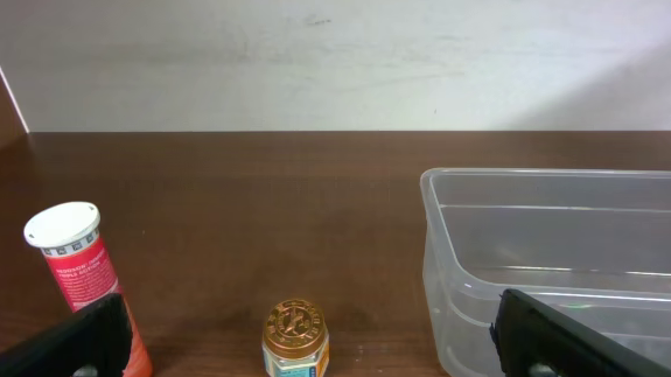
Is the small gold-lidded jar at a distance of less than 2.8 inches from the tips of the gripper fingers? Answer yes or no.
=> No.
Determine how far the end effector tips are from the container @ (570, 236).
=> About 12.1 inches.
